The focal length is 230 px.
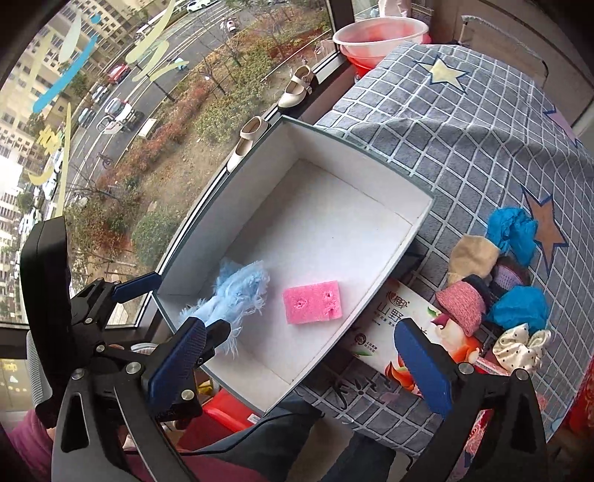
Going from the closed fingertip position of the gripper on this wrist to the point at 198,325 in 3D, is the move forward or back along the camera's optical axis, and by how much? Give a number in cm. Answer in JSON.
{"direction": "back", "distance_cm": 3.4}

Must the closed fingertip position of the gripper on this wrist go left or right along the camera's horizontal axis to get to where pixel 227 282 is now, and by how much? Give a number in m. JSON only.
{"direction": "left", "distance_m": 0.092}

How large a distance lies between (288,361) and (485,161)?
1.441ft

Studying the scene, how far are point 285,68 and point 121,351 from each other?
2.041 m

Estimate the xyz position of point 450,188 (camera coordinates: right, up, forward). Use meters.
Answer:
(0.221, 0.095, 0.274)

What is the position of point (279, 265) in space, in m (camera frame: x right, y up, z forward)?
(-0.027, -0.017, 0.311)

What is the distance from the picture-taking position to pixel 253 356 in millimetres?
295

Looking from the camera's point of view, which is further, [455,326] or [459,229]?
[459,229]

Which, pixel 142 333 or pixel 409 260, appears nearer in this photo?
pixel 409 260

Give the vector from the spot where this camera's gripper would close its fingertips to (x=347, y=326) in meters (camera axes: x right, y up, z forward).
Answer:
(0.041, -0.027, 0.060)

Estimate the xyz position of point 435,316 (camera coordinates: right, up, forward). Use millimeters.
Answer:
(141, -65, 201)

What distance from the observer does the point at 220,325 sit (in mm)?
142

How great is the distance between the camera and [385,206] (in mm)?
289

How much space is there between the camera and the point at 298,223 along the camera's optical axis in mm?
316

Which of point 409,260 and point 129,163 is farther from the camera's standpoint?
point 129,163

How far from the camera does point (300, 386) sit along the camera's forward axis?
10.92 inches

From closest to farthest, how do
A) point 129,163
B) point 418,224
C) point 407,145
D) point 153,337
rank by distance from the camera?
point 418,224 < point 407,145 < point 153,337 < point 129,163

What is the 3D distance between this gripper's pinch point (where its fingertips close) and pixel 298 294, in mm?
150

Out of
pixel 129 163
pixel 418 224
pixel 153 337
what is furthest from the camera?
pixel 129 163

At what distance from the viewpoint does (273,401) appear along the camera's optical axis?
21.9 cm

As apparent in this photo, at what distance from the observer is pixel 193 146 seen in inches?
54.21

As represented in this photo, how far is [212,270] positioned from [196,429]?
2.121 feet

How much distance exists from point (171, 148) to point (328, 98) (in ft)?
3.853

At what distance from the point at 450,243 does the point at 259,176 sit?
275 millimetres

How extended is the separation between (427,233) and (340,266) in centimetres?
12.8

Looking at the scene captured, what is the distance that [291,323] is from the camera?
0.275 metres

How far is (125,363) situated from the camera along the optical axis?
99 mm
